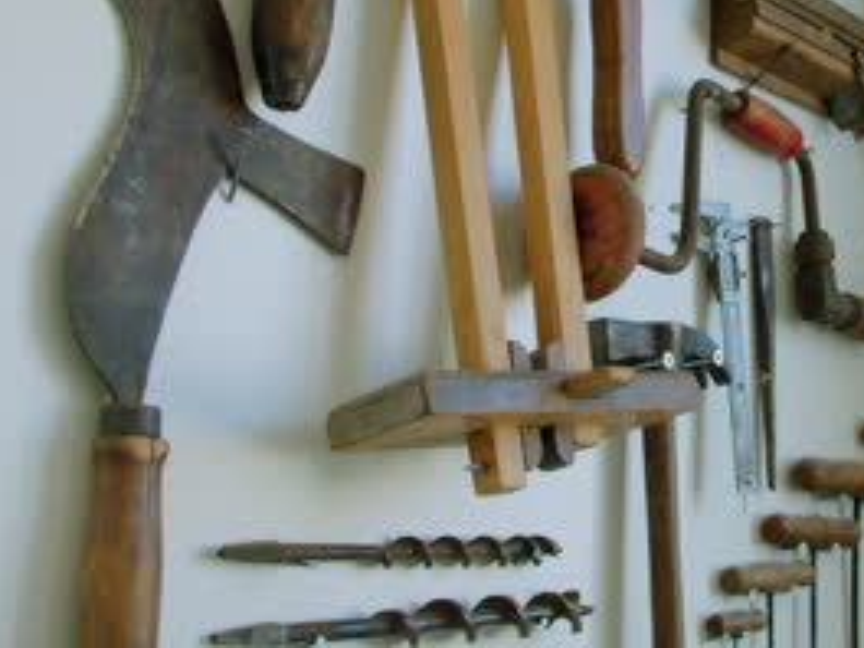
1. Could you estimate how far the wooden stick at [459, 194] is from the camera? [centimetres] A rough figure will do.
88
